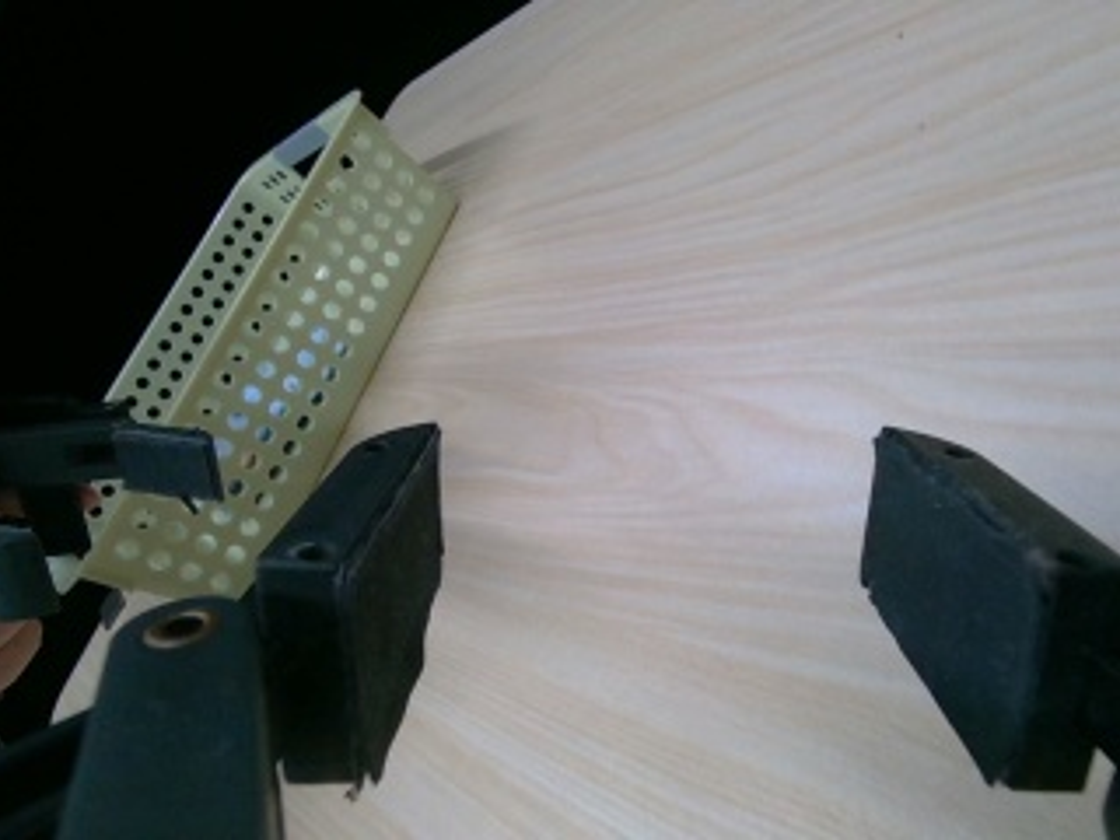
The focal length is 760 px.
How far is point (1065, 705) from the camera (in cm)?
6.7
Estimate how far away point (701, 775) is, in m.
0.176
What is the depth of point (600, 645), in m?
0.217
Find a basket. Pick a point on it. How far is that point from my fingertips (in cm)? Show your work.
Where the fingertips would meet: pixel (640, 464), depth ~ 11.2 cm
Basket: pixel (250, 369), depth ~ 38.1 cm
Forward = object depth - fingertip depth = 38.1 - 11.2 = 26.9 cm
Right of the fingertips ~ -17.4 cm
Down from the fingertips ~ -3.2 cm
Straight-line distance = sqrt(forward**2 + right**2 + down**2) = sqrt(26.9**2 + (-17.4)**2 + (-3.2)**2) = 32.2 cm
